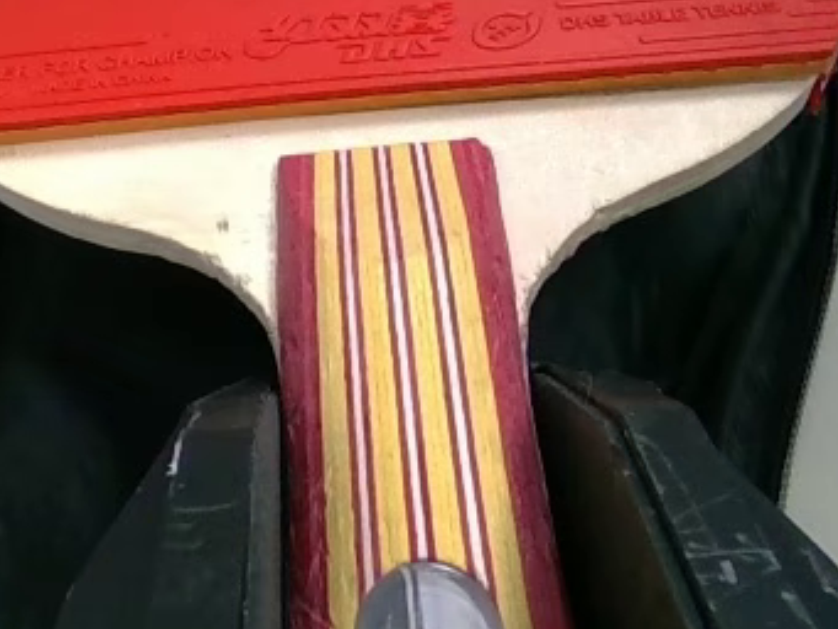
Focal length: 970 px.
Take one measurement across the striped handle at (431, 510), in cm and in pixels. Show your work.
Actual size ≈ 2.2 cm
Edges: (290, 514), (548, 507)
Size in pixels = √((548 - 290)² + (514 - 507)²) = 258 px
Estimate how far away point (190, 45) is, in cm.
11.5
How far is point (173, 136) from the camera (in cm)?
11.1
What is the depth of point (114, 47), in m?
0.116
